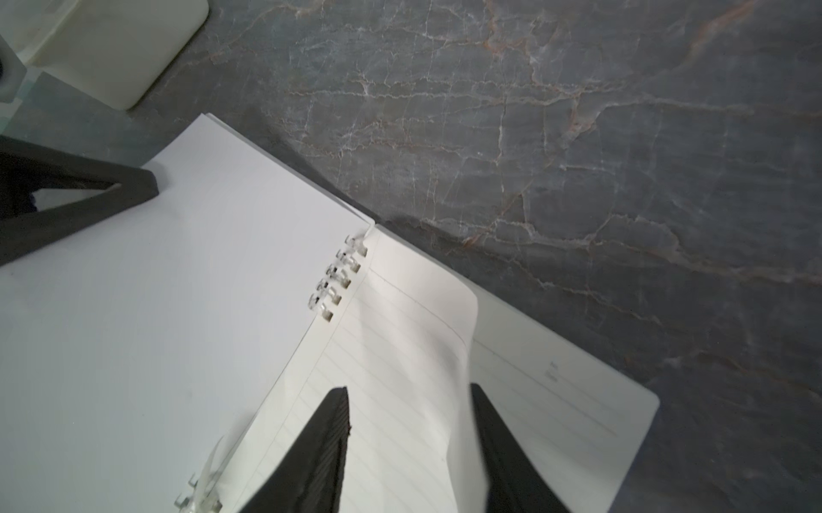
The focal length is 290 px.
- Forward gap along the gripper's axis between gripper tips and the thin white page near (155, 316)?
- About 6.5 cm.
- How far forward must the end effector still travel before its fingertips draw even with the notebook?
- About 6.4 cm.
- sideways offset the thin white page near (155, 316) vs gripper
- Left by 14.1 cm.
- The notebook, relative to the gripper: left side or right side?
- Left.
